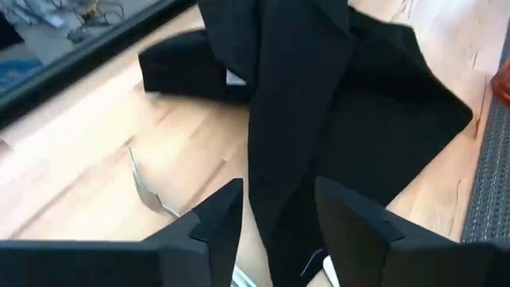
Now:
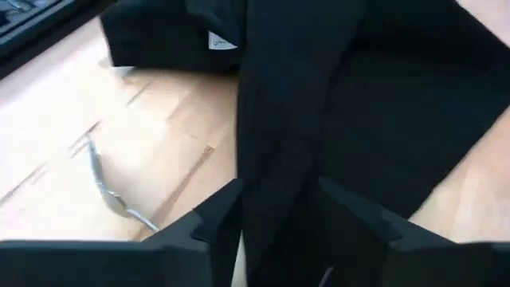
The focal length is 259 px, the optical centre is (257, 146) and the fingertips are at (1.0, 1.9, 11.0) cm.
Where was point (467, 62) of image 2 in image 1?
[424, 100]
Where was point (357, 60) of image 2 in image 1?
[343, 97]
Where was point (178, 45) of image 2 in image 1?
[200, 79]
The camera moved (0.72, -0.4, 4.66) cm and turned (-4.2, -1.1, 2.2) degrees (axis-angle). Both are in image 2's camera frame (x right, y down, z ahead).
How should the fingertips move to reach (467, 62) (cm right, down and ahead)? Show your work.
In image 1: (424, 100)
Lens distortion: small
With the camera's turn undone = (424, 100) rotated by (4.2, 1.1, -2.2) degrees = (432, 73)
Shift in x = 432 - 467 = -35 px
Pixels from centre = 432 - 257 = 175 px
Depth = (focal length * move right - pixels from centre * move ahead) / shift = (259 * 0.72 - 175 * 4.66) / (-35) = (186.48 - 815.5) / (-35) = -629.02 / (-35) = 18.0 cm
Right of the camera ≈ 14.8 cm
Down from the camera ≈ -5.9 cm
Offset = (right, down, depth) - fingertips = (14.8, -5.9, 18.0) - (1.0, 1.9, 11.0) = (13.8, -7.8, 7.0) cm
Between the fingers? no
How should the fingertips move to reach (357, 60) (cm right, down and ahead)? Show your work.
In image 1: (343, 97)
Lens distortion: small
With the camera's turn undone = (343, 97) rotated by (4.2, 1.1, -2.2) degrees = (348, 73)
Shift in y = 73 - 60 = 13 px
Pixels from centre = 73 - 146 = -73 px
Depth = (focal length * move down - pixels from centre * move ahead) / shift = (259 * (-0.4) - (-73) * 4.66) / 13 = (-103.6 - (-340.18)) / 13 = 236.58 / 13 = 18.2 cm
Right of the camera = (x - centre x) * depth / focal length = (357 - 257) * 18.2 / 259 = 7.0 cm
Down from the camera = (y - centre y) * depth / focal length = (60 - 146) * 18.2 / 259 = -6.0 cm
Offset = (right, down, depth) - fingertips = (7.0, -6.0, 18.2) - (1.0, 1.9, 11.0) = (6.0, -7.9, 7.2) cm
Between the fingers? no
